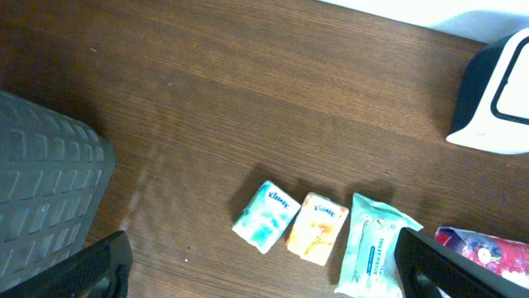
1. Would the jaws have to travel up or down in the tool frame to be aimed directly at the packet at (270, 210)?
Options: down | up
down
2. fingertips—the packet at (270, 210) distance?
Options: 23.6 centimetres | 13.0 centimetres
23.6 centimetres
